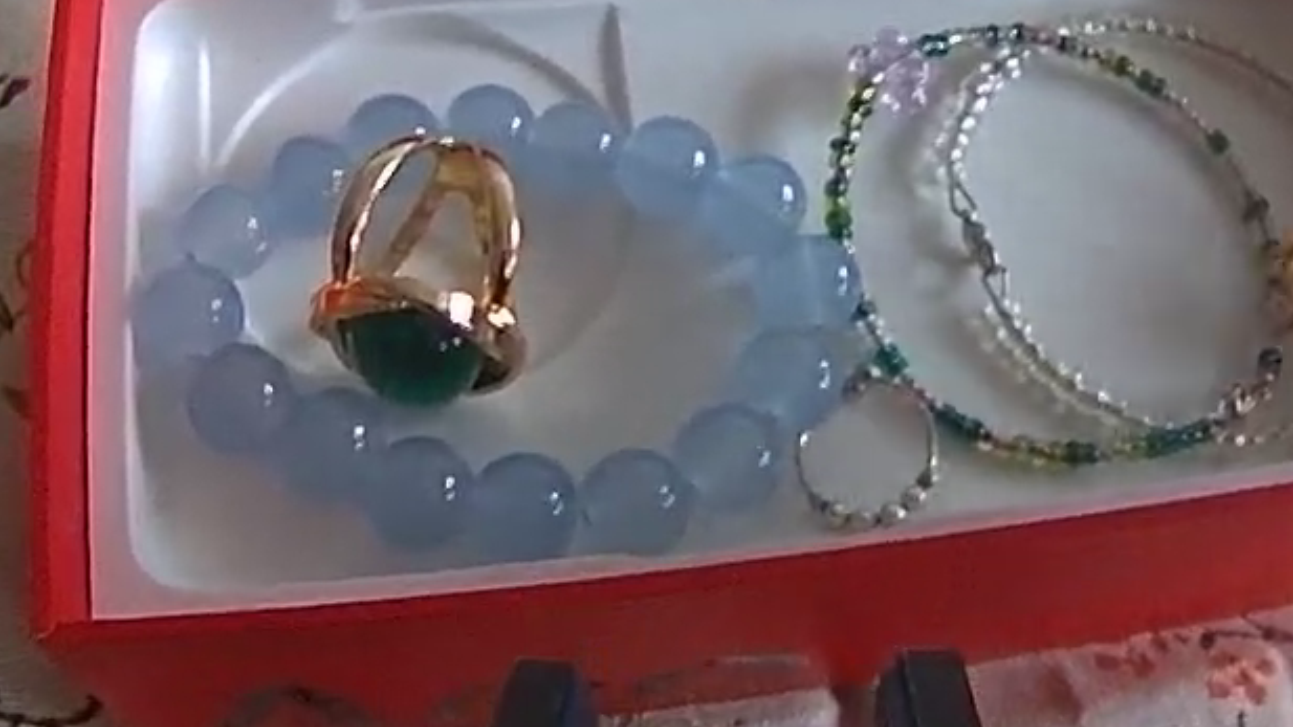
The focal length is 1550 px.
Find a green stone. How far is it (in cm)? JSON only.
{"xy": [413, 359], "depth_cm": 15.7}
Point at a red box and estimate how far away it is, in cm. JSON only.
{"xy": [298, 671], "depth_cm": 14.5}
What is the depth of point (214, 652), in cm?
13.5
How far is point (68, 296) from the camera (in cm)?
14.7
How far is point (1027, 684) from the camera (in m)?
0.20
